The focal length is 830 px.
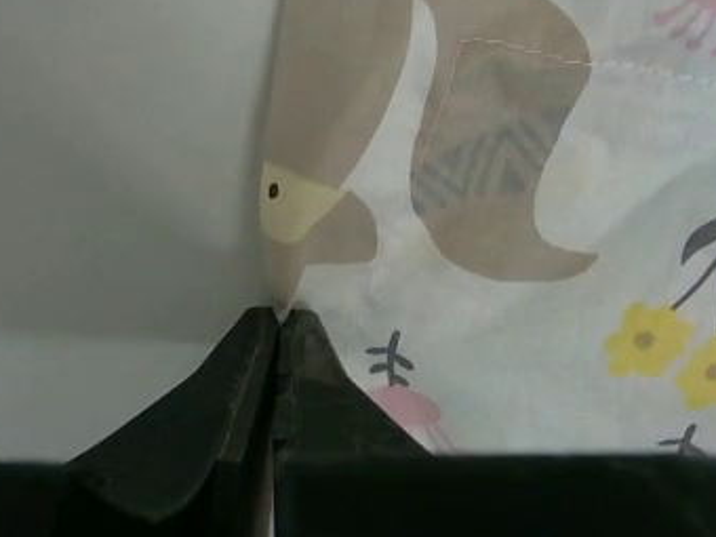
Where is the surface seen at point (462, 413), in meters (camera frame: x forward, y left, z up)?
(0.154, -0.019, -0.027)

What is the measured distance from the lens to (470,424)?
0.155 metres

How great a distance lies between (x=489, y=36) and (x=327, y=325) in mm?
56

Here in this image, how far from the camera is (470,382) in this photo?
0.153 metres

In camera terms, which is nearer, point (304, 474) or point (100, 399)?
point (304, 474)

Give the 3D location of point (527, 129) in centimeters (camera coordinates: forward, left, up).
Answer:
(13.8, -2.8, 2.3)

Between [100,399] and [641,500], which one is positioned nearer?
[641,500]

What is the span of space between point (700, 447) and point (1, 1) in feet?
0.483

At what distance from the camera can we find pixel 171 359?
0.493ft

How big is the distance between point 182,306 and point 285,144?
0.115 feet

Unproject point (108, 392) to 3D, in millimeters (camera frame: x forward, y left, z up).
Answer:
(153, 47, -23)

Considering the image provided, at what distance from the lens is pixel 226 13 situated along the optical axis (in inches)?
4.97

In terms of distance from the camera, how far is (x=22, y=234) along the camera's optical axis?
0.139m

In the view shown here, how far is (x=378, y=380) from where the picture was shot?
15.1cm

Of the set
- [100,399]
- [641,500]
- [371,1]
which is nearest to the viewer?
[641,500]

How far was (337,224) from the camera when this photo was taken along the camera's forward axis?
14.1cm

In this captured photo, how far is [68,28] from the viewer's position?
0.126 m

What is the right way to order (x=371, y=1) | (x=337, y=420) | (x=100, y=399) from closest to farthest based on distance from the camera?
(x=337, y=420) → (x=371, y=1) → (x=100, y=399)

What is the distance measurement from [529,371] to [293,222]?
0.051 m

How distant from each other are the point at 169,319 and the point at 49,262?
0.076ft

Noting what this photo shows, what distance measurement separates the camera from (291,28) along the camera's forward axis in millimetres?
128

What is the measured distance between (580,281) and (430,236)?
1.11 inches
